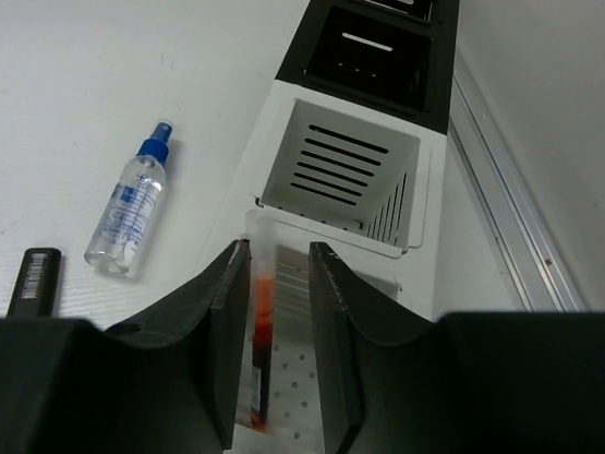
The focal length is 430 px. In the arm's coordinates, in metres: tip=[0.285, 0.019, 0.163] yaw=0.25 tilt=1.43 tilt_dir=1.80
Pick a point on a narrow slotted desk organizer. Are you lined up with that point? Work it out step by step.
Narrow slotted desk organizer: at (421, 204)
Where the gripper would land, going straight down: (244, 354)
Error right in the picture: about 0.078 m
Error up in the picture: about 0.048 m
Picture right, in the arm's axes = (cos(yaw), sin(yaw)) = (cos(0.25), sin(0.25)) = (0.969, 0.247)
Picture up, in the arm's axes = (-sin(yaw), cos(yaw)) = (-0.247, 0.969)
Move = error right * picture right + error up * picture up = 0.078 * (0.969, 0.247) + 0.048 * (-0.247, 0.969) = (0.064, 0.066) m
New position = tip + move = (0.285, 0.019) + (0.064, 0.066) = (0.349, 0.085) m
Length of the move = sqrt(0.064^2 + 0.066^2) = 0.092 m
Lined up (within 0.02 m)? 0.092 >= 0.02, so no
